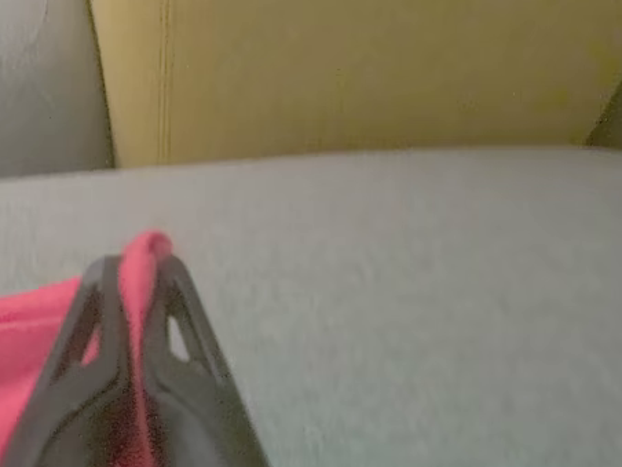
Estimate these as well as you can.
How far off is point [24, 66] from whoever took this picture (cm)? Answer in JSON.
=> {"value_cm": 39.5}
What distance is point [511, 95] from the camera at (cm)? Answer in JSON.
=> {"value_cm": 42.1}
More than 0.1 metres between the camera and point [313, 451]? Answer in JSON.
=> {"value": true}
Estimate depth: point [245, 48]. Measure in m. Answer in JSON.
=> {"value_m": 0.345}
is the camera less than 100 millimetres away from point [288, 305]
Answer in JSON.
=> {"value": false}
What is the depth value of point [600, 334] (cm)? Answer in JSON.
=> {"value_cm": 25.2}
